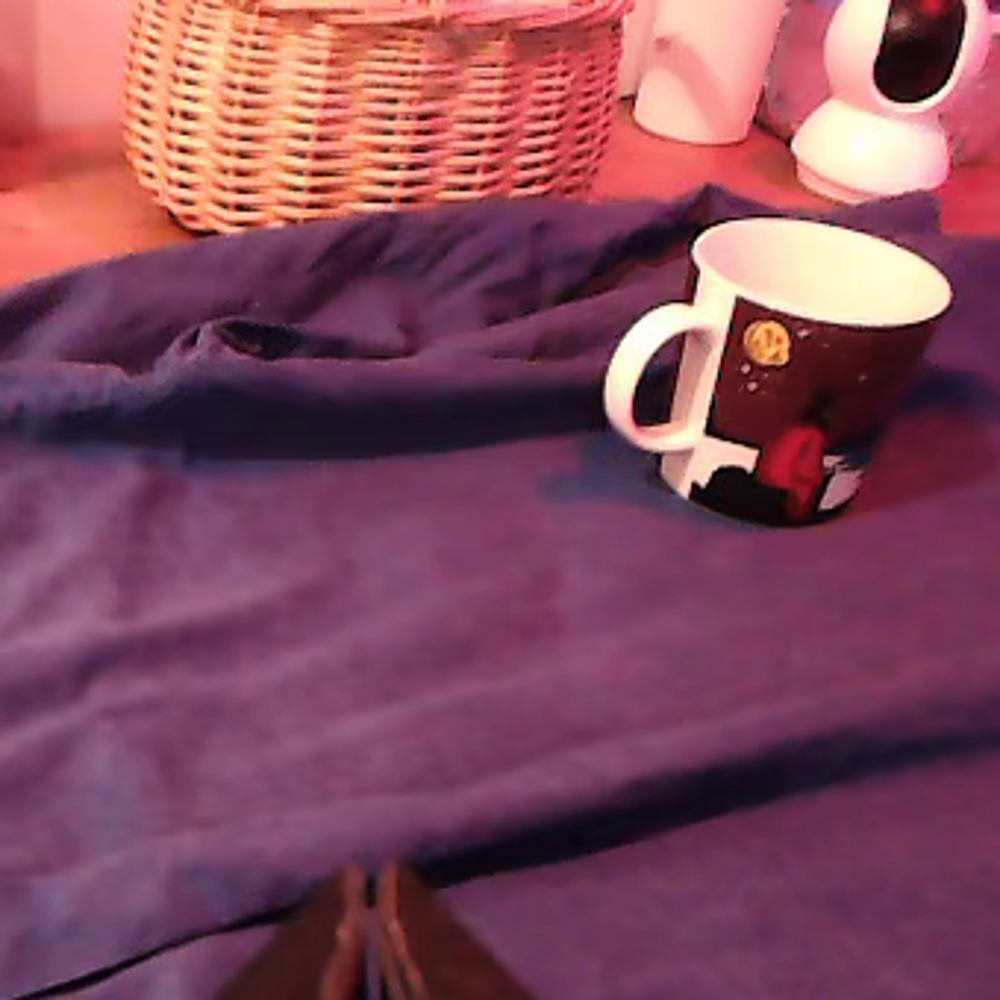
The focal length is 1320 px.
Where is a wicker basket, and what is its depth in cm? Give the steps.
Position in the image: (283, 104)
Edge pixels: (127, 57), (615, 119)
Apparent size = √((615 - 127)² + (119 - 57)²) = 492 px
True size ≈ 21.8 cm
Depth = focal length × true size / apparent size = 1320 × 21.8 / 492 = 58.5 cm
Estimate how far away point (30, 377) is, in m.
0.431
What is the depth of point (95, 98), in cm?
71.5
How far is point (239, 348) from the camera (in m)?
0.447
